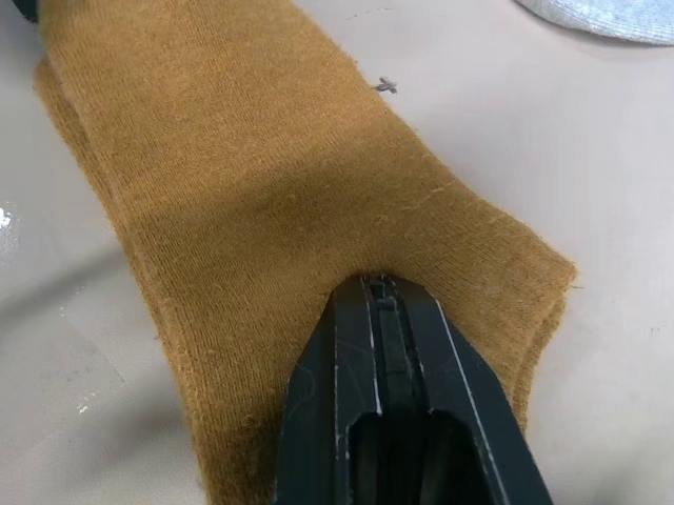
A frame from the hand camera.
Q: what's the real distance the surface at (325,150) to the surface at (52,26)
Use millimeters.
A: I get 85 millimeters.
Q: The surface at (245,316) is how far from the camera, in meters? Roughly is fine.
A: 0.09 meters from the camera.
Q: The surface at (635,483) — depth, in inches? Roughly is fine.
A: Maybe 4 inches.
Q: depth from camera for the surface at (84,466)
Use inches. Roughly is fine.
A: Maybe 3 inches.
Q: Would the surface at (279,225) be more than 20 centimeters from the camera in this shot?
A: no
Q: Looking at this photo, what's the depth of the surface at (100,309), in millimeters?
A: The camera is 96 millimeters from the surface at (100,309).
